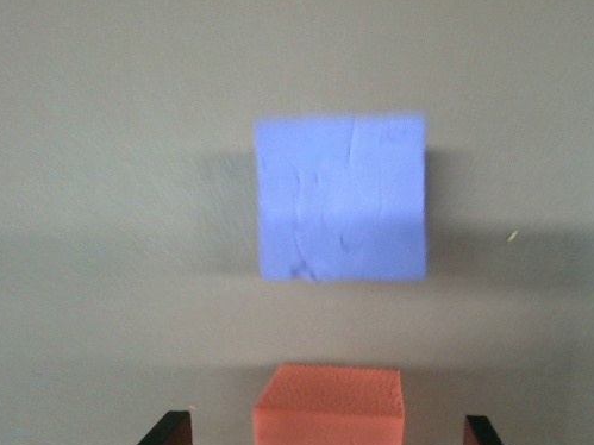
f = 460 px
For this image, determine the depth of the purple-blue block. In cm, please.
17 centimetres

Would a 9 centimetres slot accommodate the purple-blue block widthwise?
yes

